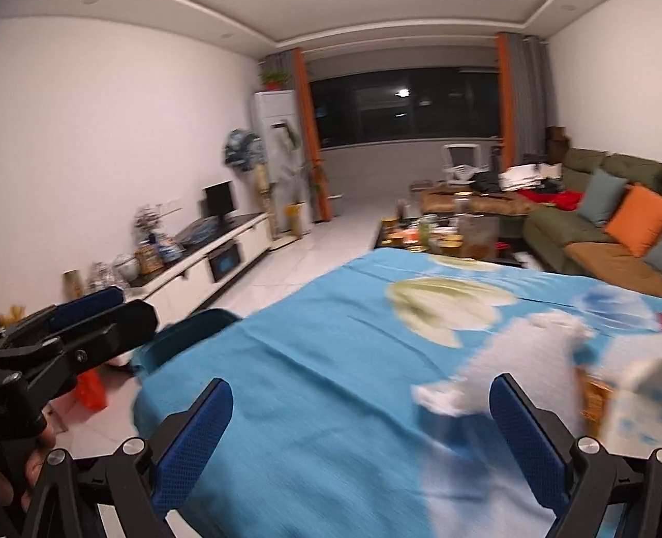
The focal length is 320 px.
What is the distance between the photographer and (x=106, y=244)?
1694mm

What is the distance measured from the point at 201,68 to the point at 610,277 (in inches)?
141.62

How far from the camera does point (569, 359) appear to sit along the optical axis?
0.612 ft

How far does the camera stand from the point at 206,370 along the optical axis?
30.1 centimetres

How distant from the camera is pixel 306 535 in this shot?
0.134m

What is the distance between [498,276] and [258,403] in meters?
0.356

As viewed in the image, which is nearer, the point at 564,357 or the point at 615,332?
the point at 564,357

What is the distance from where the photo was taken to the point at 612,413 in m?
0.128

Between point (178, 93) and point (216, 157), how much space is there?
2.681ft

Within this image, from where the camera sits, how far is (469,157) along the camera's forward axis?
3.545 meters

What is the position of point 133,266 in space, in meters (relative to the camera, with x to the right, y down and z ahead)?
(-1.264, -0.037, 1.740)

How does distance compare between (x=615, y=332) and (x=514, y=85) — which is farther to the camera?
(x=514, y=85)

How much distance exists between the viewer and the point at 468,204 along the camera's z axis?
181.1cm

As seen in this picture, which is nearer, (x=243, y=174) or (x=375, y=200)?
(x=243, y=174)

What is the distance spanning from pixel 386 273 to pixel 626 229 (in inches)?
70.99

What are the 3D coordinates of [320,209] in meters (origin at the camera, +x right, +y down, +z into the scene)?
(-0.140, -0.770, 4.077)

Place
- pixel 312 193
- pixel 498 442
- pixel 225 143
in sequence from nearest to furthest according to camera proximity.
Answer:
1. pixel 498 442
2. pixel 225 143
3. pixel 312 193

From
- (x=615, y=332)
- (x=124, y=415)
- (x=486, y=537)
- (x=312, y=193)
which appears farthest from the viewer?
(x=312, y=193)

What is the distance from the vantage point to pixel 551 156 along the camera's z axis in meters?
2.787

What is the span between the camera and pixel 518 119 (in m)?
3.013

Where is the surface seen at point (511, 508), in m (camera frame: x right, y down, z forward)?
(0.104, 0.140, 0.124)

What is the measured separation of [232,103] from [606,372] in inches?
149.77

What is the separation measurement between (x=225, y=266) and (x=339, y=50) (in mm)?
3242
